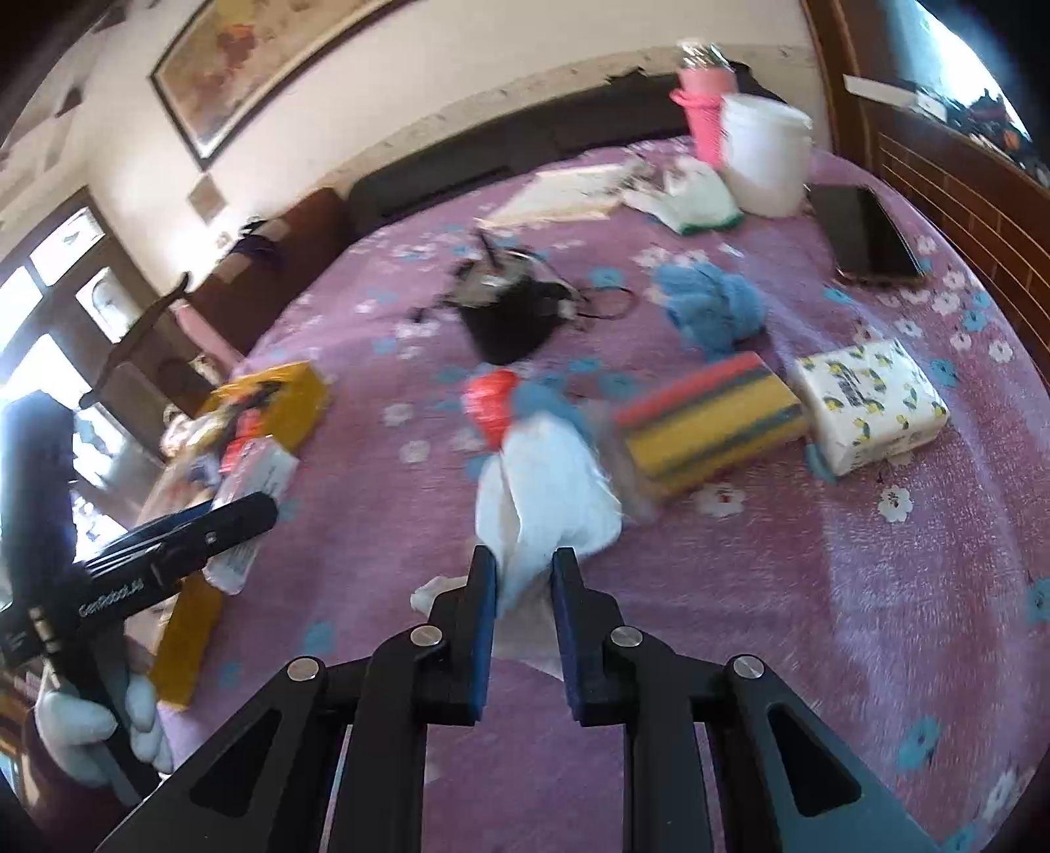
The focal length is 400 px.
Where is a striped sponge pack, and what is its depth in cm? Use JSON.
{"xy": [709, 420], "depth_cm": 15.8}
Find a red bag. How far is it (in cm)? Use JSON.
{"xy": [489, 401], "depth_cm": 20.1}
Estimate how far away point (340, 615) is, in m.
0.189
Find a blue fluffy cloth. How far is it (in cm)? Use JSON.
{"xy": [709, 309], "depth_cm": 17.7}
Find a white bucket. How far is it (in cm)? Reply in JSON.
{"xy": [765, 155], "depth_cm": 21.7}
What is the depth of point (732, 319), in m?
0.177
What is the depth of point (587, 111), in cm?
102.5
